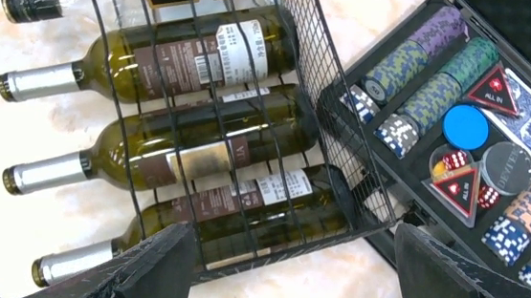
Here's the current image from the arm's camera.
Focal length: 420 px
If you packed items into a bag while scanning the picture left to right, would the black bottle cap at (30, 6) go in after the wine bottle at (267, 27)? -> no
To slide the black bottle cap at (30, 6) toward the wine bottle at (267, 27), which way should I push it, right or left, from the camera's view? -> right
